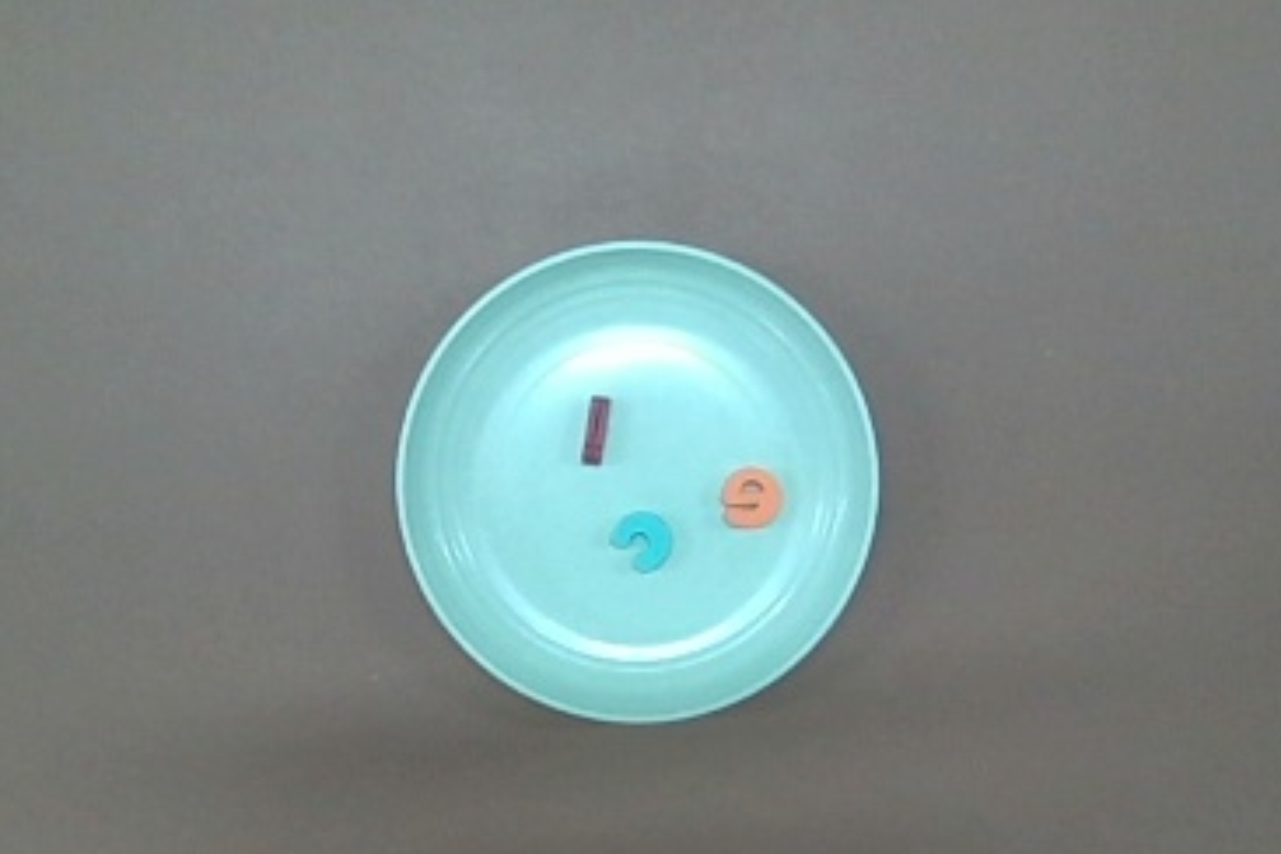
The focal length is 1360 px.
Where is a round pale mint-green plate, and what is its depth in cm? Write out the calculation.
Location: (719, 376)
Edges: (397, 481), (876, 481)
Size in pixels = 876 − 397 = 479 px
Actual size ≈ 19.7 cm
Depth = focal length × actual size / size in pixels = 1360 × 19.7 / 479 = 55.9 cm
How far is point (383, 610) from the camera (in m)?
0.588
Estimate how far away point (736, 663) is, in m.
0.579
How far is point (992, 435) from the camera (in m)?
0.584
